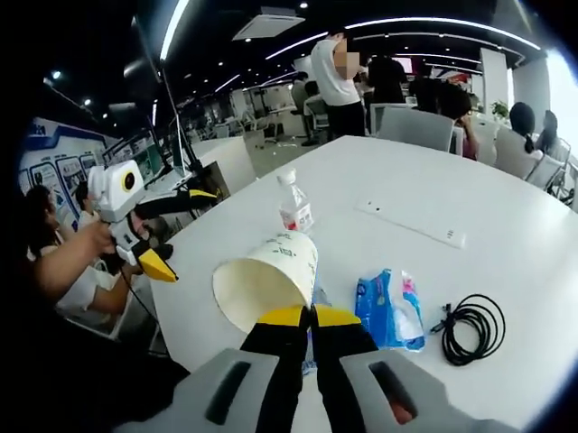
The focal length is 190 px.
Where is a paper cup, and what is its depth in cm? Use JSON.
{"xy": [274, 279], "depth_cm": 11.9}
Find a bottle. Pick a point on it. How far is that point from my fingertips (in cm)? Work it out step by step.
Where the fingertips would meet: at (319, 297), depth ~ 12.8 cm
Bottle: at (295, 207), depth ~ 33.8 cm
Ahead = object depth - fingertip depth = 33.8 - 12.8 = 21.0 cm
Right of the fingertips ~ -2.5 cm
Down from the fingertips ~ -7.8 cm
Straight-line distance = sqrt(ahead**2 + right**2 + down**2) = sqrt(21.0**2 + (-2.5)**2 + (-7.8)**2) = 22.5 cm
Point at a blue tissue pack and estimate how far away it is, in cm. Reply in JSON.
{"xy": [388, 311], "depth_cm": 22.6}
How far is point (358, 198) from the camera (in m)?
0.537
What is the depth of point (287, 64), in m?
4.191
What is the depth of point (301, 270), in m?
0.126
